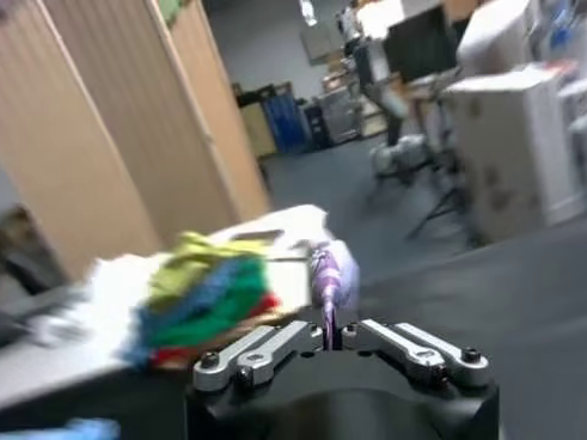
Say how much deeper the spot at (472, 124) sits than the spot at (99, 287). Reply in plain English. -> From the viewpoint, the spot at (472, 124) is farther than the spot at (99, 287) by approximately 0.673 m.
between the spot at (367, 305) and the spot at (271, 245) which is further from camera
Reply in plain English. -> Between the spot at (367, 305) and the spot at (271, 245), the greater distance from the camera belongs to the spot at (271, 245).
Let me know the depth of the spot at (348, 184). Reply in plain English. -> The estimated depth of the spot at (348, 184) from the camera is 4.153 m.
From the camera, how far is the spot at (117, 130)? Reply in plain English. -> Seen from the camera, the spot at (117, 130) lies at a depth of 2.115 m.
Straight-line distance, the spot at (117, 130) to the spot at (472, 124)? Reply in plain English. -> From the spot at (117, 130) to the spot at (472, 124) it is 1.760 m.
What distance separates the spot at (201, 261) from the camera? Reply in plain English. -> In this image, the depth of the spot at (201, 261) is roughly 0.712 m.
